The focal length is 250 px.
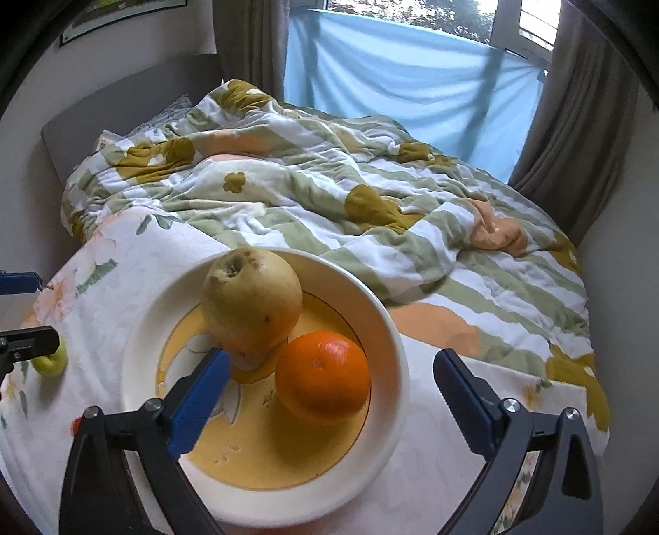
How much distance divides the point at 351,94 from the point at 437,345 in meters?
1.31

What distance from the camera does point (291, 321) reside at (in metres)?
0.16

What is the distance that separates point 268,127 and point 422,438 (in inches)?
32.49

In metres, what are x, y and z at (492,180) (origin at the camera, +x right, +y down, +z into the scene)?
(0.649, -0.403, 0.807)

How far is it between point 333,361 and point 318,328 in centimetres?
6.3

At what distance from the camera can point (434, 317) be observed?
1.280ft

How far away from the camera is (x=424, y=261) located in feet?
1.44

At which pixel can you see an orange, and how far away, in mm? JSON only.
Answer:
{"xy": [323, 377], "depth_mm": 128}

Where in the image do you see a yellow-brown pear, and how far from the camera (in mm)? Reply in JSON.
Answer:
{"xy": [251, 303], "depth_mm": 142}

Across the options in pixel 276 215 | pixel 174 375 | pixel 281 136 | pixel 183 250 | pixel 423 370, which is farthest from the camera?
pixel 281 136

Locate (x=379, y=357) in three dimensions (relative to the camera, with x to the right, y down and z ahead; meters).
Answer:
(0.034, 0.052, 0.167)

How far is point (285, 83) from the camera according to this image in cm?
109.4

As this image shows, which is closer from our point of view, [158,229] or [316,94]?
[158,229]

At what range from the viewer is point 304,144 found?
711 mm

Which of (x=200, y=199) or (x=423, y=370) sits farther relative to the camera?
(x=200, y=199)

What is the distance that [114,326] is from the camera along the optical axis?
0.18 metres

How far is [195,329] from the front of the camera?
0.602 feet

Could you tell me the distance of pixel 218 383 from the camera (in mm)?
94

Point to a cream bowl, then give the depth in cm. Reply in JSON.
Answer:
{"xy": [391, 329], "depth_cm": 16.6}

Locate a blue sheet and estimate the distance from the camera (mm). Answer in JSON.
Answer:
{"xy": [391, 82], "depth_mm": 947}

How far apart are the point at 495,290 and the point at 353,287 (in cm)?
48.0
